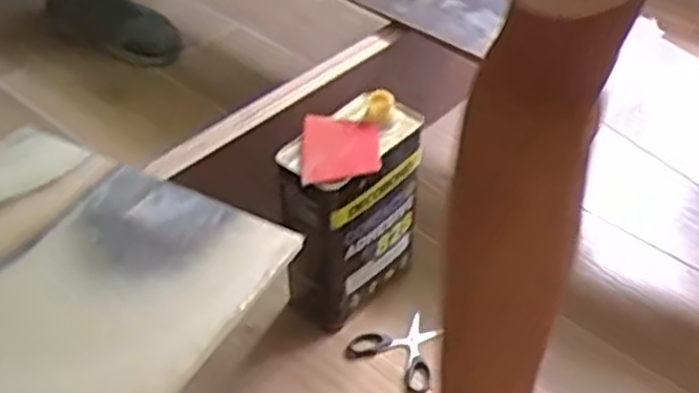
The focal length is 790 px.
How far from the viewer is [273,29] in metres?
1.475

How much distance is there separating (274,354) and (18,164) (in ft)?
1.172

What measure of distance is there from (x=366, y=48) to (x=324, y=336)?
1.301ft

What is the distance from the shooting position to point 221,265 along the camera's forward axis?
2.553 feet

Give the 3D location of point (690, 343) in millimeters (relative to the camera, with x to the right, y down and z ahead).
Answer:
(690, 295, 1526)

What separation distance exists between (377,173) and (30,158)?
1.208 feet

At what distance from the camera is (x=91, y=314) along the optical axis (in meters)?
0.727

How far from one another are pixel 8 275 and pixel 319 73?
0.462 meters

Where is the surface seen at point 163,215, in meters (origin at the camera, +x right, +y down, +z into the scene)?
(-0.193, 0.021, 0.836)

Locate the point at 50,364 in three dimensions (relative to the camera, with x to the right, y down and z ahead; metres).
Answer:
(-0.254, 0.144, 0.682)

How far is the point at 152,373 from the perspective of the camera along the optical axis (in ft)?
2.238

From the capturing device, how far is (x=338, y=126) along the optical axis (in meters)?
0.898

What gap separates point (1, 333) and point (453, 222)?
18.53 inches

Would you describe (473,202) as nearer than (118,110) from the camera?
Yes

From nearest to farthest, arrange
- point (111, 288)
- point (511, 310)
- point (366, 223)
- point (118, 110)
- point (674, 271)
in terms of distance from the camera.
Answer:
point (511, 310) < point (111, 288) < point (366, 223) < point (674, 271) < point (118, 110)

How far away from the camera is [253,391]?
2.989 ft

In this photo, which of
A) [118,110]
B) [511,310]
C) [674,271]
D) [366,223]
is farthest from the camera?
[118,110]

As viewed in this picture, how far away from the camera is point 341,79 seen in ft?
3.462

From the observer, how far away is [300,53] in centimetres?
148.7

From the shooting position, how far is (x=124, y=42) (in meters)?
1.395

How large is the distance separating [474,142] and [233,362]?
23.87 inches

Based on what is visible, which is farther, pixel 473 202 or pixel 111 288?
pixel 111 288

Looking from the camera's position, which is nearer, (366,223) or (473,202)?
(473,202)
